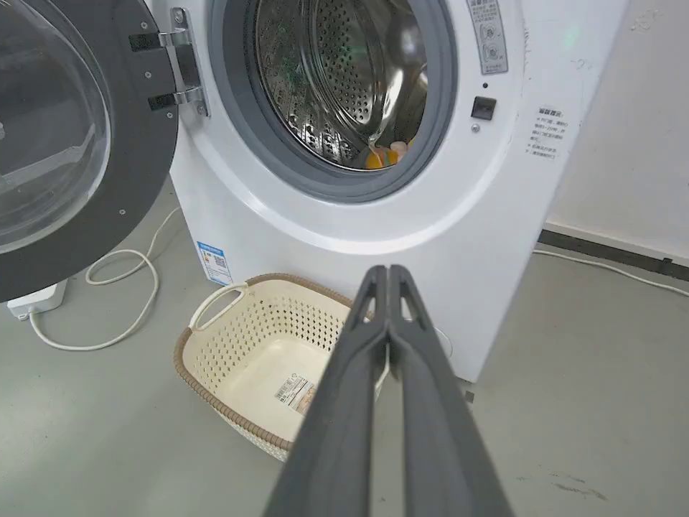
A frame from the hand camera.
Question: In terms of distance to the camera, which is greater: the point at (665, 380) or the point at (608, 128)? Answer in JSON.
Answer: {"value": "point at (608, 128)"}

Question: What distance separates the point at (606, 419) from the camera? I need it in inches. Round it. Answer in JSON.
Answer: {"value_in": 22}

Question: Estimate depth: the point at (333, 305). I need it in inches. Round it. Answer in JSON.
Answer: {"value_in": 25}

Question: Could you estimate how far the point at (202, 88) is from the camera? I need it in inches. Round it. Answer in JSON.
Answer: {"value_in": 21}

